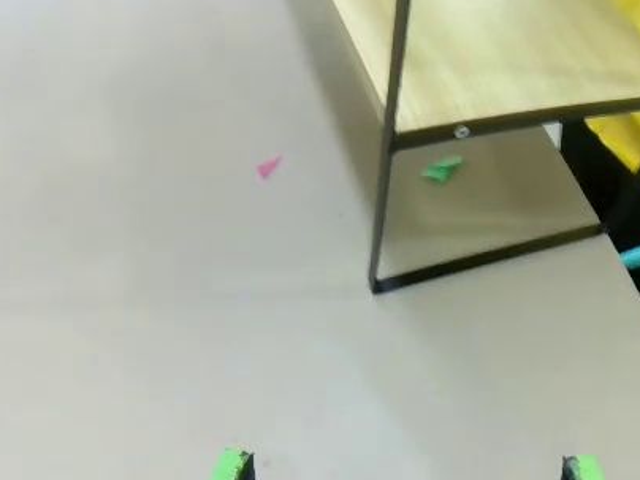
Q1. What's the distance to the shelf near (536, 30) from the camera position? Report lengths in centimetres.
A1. 28.7 cm

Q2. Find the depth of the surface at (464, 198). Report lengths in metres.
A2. 0.427 m

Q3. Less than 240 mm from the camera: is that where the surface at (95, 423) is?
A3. no

